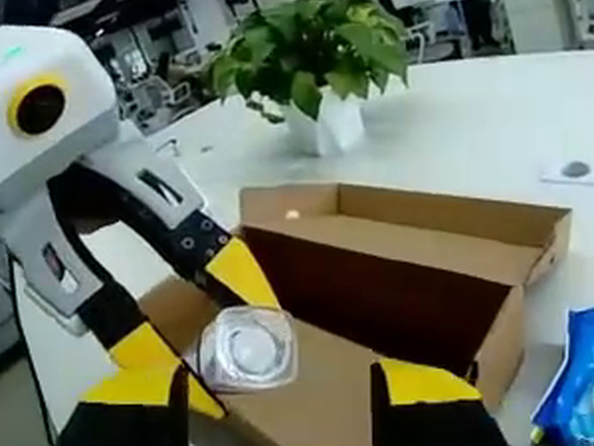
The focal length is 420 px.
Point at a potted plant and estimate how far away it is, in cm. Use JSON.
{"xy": [305, 60], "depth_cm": 66.8}
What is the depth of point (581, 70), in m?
0.68
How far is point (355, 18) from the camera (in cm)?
68.3
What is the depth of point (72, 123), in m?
0.16
